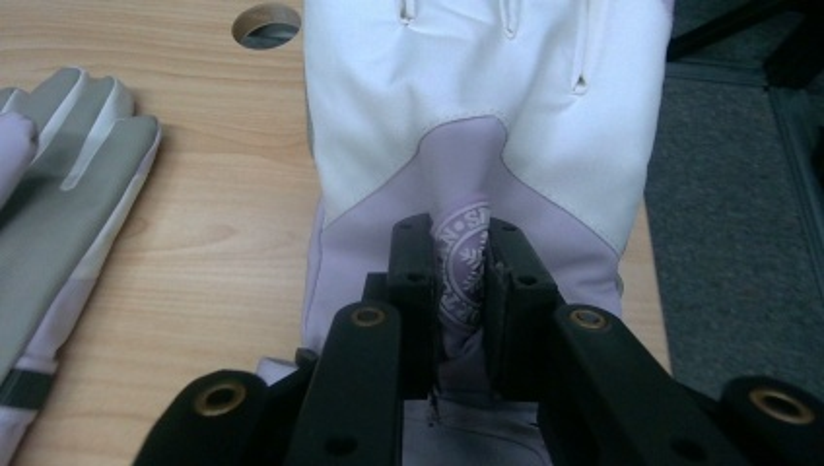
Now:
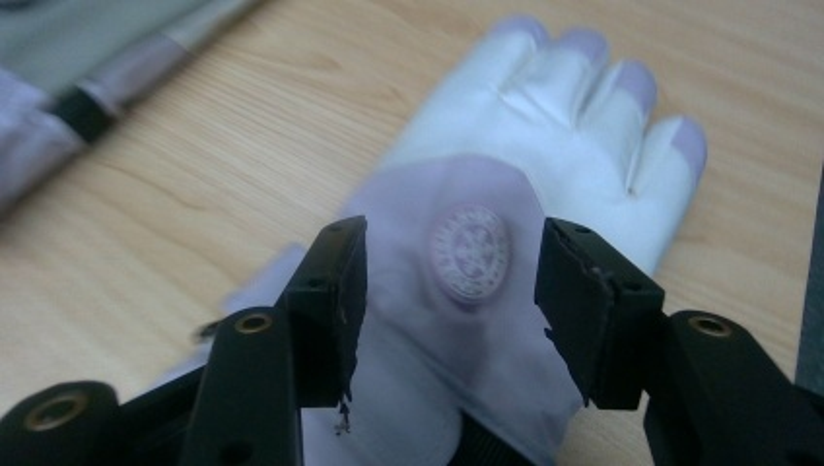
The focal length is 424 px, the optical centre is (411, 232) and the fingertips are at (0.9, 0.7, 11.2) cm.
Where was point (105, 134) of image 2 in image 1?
[52, 389]
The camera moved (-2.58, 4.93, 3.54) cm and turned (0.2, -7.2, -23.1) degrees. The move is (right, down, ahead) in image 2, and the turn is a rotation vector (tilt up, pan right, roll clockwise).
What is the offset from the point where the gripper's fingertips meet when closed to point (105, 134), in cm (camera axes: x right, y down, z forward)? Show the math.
Match in image 1: (52, 389)
Lens distortion: small
Corrected for the turn = (52, 389) rotated by (-0.2, 7.2, 23.1) degrees = (105, 247)
Shift in y = 247 - 134 = 113 px
Pixels from centre = 247 - 232 = 15 px
Depth = (focal length × move down - pixels from centre × move ahead) / shift = (424 × 4.93 - 15 × 3.54) / 113 = (2090.32 - 53.1) / 113 = 2037.22 / 113 = 18.0 cm
Right of the camera = (x - centre x) × depth / focal length = (105 - 411) × 18.0 / 424 = -13.0 cm
Down from the camera = (y - centre y) × depth / focal length = (134 - 232) × 18.0 / 424 = -4.2 cm
Offset = (right, down, depth) - fingertips = (-13.0, -4.2, 18.0) - (0.9, 0.7, 11.2) = (-13.9, -4.9, 6.8) cm
Is that point where the fingertips would close? no
